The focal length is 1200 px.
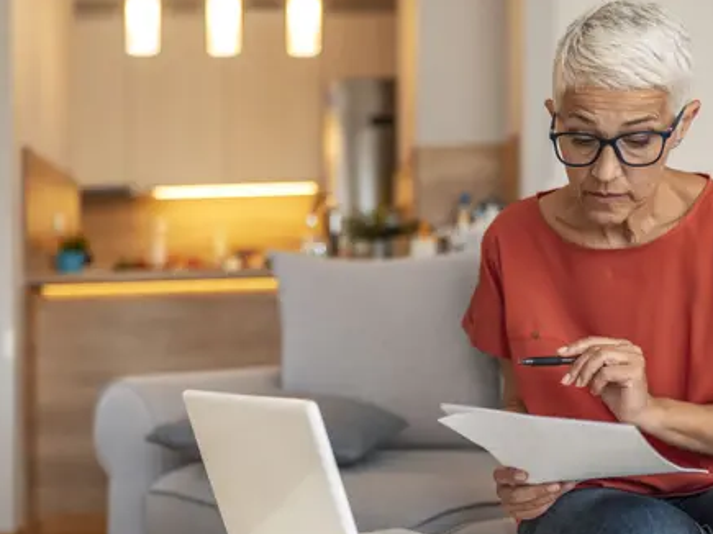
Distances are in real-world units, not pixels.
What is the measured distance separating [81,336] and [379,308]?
257 cm

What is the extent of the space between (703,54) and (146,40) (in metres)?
2.38

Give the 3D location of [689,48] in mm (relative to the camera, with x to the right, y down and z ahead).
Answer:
(469, -308, 1696)

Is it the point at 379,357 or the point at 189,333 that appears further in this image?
the point at 189,333

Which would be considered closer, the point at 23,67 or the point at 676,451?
the point at 676,451

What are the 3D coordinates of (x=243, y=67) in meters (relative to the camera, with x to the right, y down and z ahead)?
(-0.68, -1.20, 7.27)

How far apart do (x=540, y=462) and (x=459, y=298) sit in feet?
4.32

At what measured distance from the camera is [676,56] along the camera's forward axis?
5.48 feet

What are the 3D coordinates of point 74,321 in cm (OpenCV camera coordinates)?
(-119, 23, 508)

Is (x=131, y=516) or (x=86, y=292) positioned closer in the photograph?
(x=131, y=516)

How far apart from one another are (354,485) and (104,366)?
116 inches

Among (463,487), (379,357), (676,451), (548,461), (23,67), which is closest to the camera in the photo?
(548,461)

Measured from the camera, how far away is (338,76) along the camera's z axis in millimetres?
7267

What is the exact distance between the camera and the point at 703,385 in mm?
1738

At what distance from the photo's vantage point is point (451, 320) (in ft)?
9.10

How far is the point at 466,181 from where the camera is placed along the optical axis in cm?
525

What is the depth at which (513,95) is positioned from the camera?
5.00m

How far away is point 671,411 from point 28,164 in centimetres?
380

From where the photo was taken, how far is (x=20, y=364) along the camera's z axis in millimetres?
4861

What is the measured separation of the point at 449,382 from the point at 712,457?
107cm

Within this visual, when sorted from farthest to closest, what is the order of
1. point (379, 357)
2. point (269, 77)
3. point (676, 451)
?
point (269, 77), point (379, 357), point (676, 451)

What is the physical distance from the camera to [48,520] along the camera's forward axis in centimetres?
499

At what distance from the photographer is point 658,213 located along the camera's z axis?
180 cm
